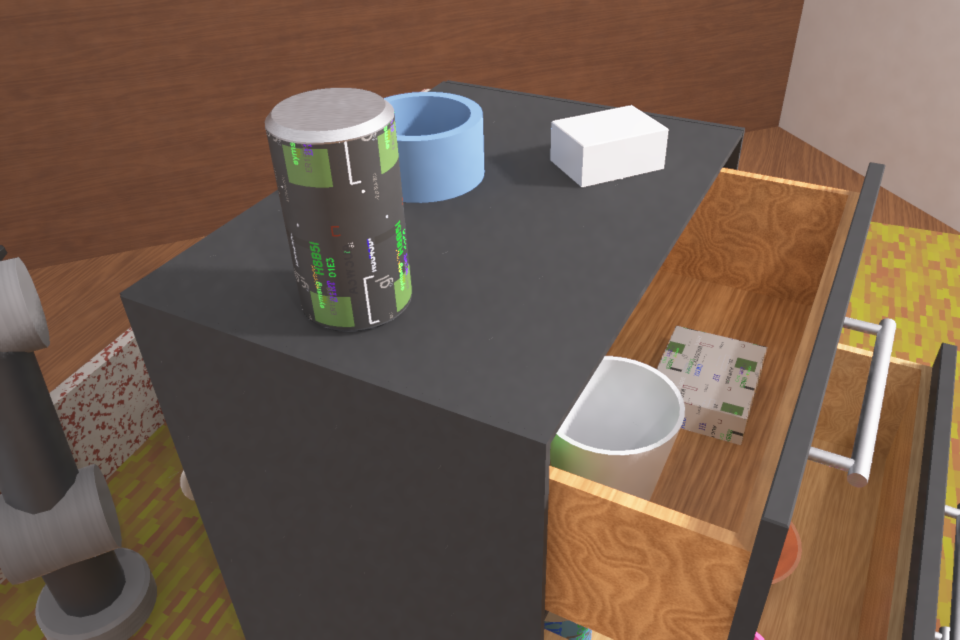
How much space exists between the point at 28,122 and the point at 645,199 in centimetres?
270.4

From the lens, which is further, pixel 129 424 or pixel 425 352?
pixel 129 424

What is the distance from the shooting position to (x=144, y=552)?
887 millimetres

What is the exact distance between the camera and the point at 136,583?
813mm

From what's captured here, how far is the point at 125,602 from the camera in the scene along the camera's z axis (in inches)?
31.32

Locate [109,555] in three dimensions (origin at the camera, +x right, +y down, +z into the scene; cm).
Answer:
(-36.6, 23.3, 78.2)

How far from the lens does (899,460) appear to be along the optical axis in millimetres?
663

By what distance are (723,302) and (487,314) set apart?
33.1cm

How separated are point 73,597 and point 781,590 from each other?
0.651 meters

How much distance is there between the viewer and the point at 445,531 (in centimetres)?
46.1

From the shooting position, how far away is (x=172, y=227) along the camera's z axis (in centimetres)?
302.3

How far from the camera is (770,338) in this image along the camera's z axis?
0.672 meters

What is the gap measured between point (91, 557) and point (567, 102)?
61.8 cm

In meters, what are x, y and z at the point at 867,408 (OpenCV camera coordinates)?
(0.242, 0.055, 0.495)

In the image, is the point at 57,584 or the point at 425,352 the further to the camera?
the point at 57,584

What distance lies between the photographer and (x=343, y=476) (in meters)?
0.481

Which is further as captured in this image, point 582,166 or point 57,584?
point 57,584
